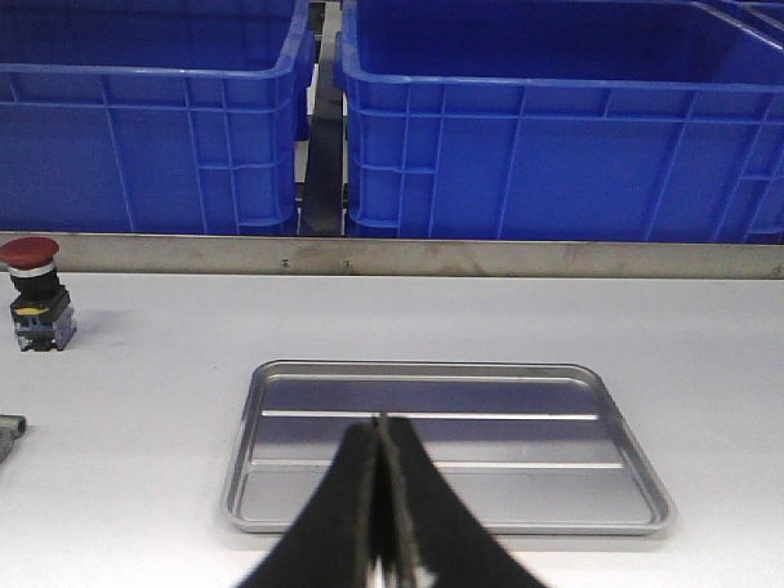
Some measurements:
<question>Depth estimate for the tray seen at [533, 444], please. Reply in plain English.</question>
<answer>About 15.2 in from the camera.</answer>
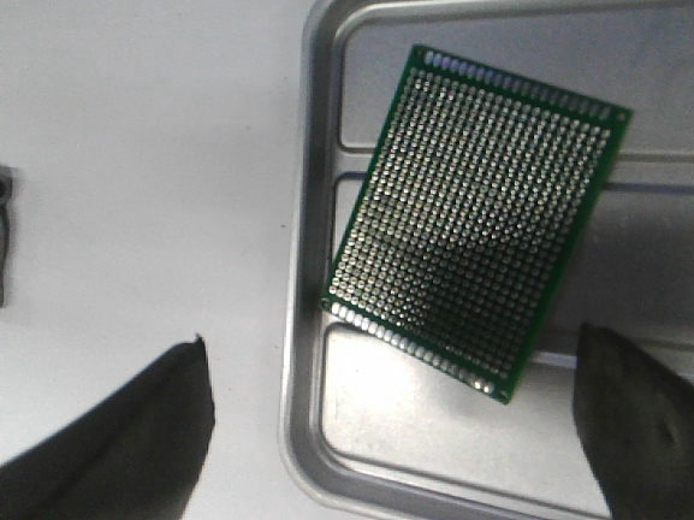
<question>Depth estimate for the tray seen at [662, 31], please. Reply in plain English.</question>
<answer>About 5.7 in from the camera.</answer>
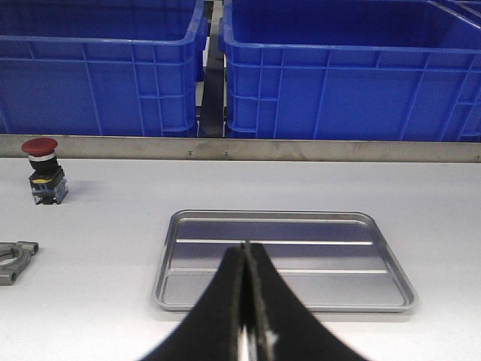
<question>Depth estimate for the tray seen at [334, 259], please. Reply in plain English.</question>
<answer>About 15.2 in from the camera.</answer>
